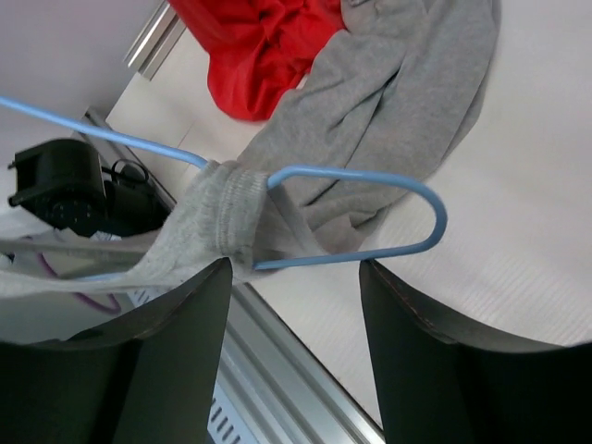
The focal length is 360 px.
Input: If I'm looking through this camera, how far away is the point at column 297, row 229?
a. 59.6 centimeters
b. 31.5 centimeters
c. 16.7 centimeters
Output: c.
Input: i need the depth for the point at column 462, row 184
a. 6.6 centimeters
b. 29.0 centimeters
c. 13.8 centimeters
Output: b.
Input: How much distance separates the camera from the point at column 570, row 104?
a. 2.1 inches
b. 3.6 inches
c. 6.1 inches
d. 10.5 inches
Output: d.
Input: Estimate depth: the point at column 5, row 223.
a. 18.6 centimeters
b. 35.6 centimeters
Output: b.
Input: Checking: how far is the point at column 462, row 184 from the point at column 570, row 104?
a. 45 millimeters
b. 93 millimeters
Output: b.
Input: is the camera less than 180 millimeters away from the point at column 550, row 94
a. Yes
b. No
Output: b.
